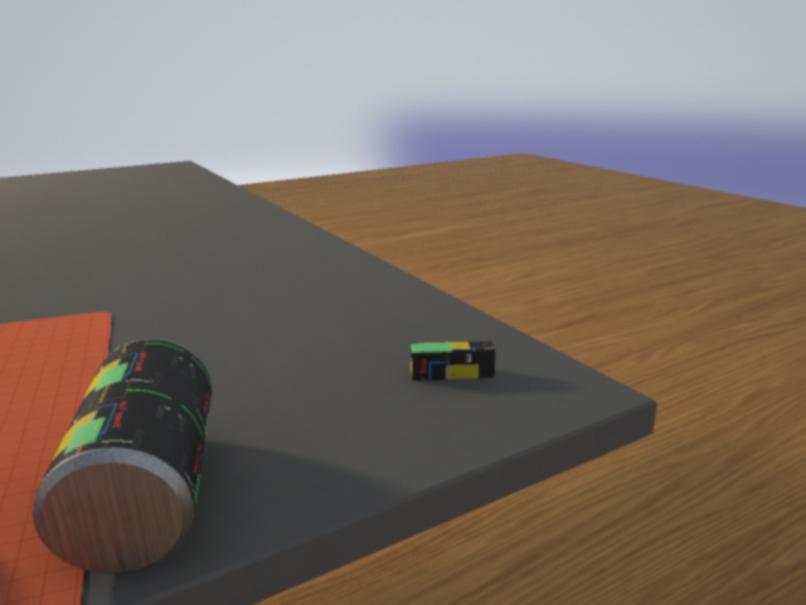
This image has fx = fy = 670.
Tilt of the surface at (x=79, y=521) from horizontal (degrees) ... 90
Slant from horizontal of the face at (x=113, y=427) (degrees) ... 2
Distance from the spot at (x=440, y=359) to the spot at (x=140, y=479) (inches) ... 9.3
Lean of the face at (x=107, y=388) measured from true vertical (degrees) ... 72
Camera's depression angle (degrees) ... 21
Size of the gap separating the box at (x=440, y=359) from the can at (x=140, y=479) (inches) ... 5.5
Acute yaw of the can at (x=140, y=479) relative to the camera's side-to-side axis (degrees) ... 79
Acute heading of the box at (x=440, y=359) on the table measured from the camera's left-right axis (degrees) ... 3
